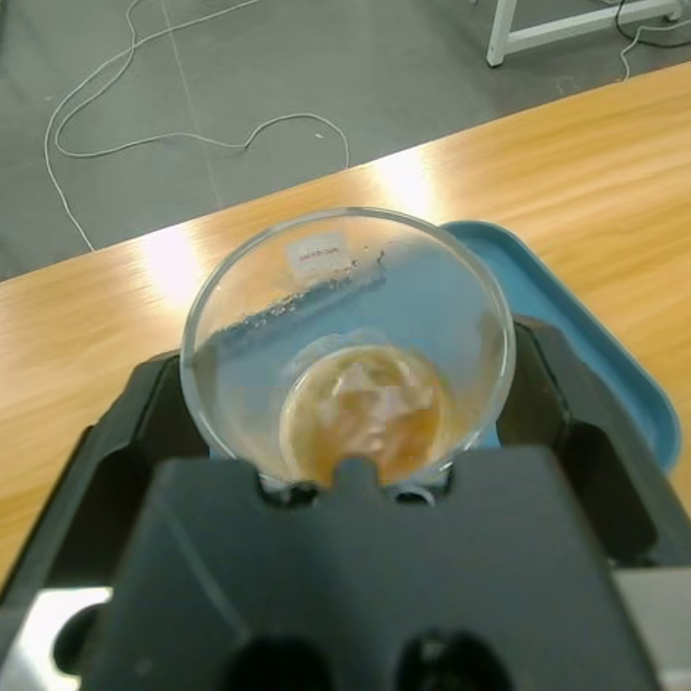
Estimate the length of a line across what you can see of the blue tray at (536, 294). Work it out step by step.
True span ~ 15.5 cm
Edges: (467, 222), (679, 445)
Span in the image = sqrt((679 - 467)**2 + (445 - 222)**2) = 308 px
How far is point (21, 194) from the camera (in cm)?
142.9
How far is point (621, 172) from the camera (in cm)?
27.8
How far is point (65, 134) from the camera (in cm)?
154.0
